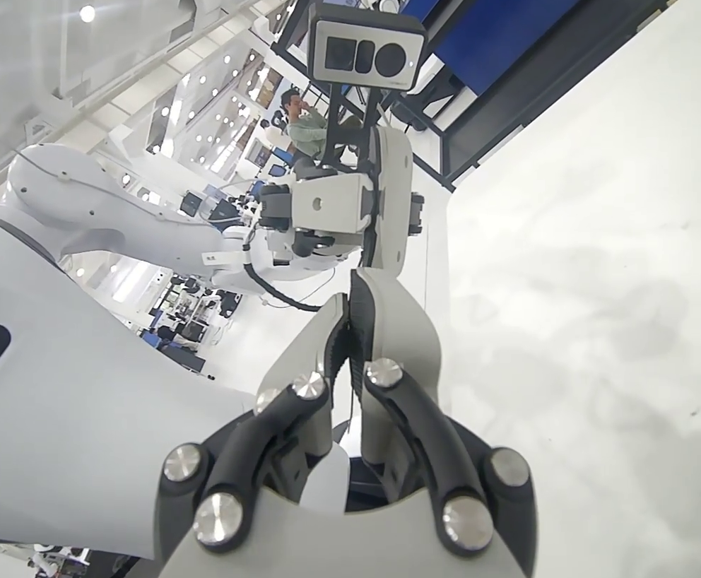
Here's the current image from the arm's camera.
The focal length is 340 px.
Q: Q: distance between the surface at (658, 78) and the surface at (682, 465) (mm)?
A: 368 mm
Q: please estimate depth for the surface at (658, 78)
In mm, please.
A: 328 mm
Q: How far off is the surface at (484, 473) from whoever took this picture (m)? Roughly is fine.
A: 0.07 m
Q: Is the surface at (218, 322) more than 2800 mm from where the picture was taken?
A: Yes
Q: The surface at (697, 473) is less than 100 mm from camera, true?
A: No
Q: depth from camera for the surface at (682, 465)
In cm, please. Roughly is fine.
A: 19 cm
